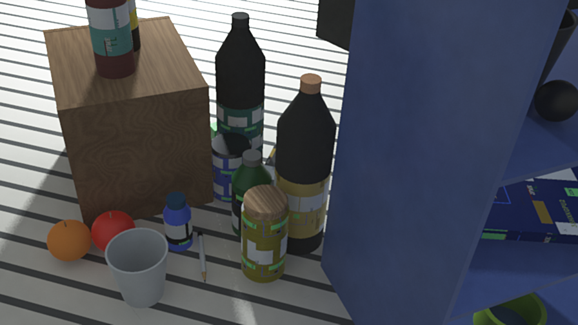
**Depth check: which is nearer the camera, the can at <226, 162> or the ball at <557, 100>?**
The ball.

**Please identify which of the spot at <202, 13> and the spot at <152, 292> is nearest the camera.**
The spot at <152, 292>.

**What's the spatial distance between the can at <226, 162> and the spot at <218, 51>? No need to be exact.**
187 mm.

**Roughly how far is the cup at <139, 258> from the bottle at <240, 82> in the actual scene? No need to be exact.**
330 mm.

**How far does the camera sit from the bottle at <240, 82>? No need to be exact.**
967 mm.

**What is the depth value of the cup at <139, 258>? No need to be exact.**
876 mm.

